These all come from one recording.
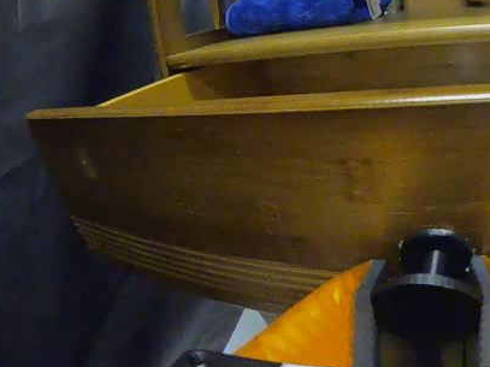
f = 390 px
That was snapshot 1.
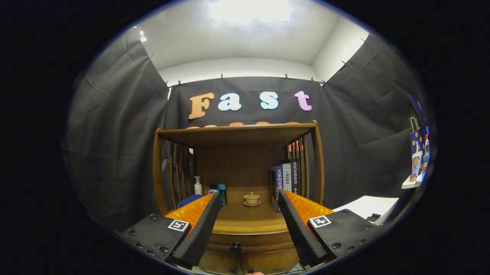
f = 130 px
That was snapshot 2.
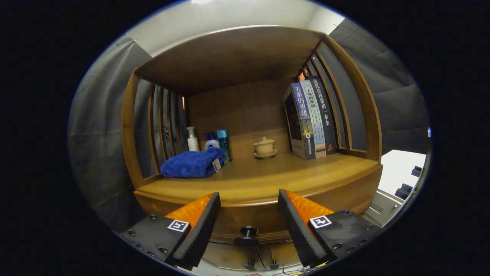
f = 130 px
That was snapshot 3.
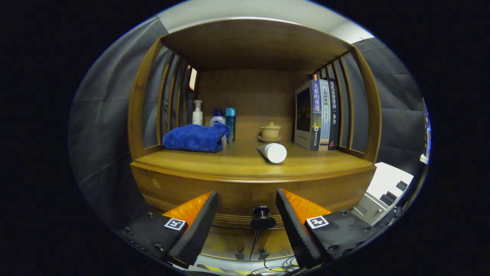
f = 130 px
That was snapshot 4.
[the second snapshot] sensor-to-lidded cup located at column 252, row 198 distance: 55.7cm.
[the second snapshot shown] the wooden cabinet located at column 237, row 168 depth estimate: 69.5cm.
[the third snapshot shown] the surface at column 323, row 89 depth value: 28.9cm.
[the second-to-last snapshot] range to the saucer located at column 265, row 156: 44.3cm.
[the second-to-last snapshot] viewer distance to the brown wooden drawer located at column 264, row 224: 14.6cm.
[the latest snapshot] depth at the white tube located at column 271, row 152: 23.1cm.
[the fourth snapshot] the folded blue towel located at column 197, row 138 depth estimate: 30.3cm.
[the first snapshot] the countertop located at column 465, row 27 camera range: 23.4cm.
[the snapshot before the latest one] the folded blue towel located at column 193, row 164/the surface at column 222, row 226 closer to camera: The surface at column 222, row 226.
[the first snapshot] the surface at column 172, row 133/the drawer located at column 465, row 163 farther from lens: The surface at column 172, row 133.
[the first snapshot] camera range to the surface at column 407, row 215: 14.3cm.
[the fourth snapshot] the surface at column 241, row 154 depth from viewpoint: 30.0cm.
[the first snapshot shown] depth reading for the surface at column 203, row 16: 119.4cm.
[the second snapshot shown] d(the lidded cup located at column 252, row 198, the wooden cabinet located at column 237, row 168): 21.7cm.
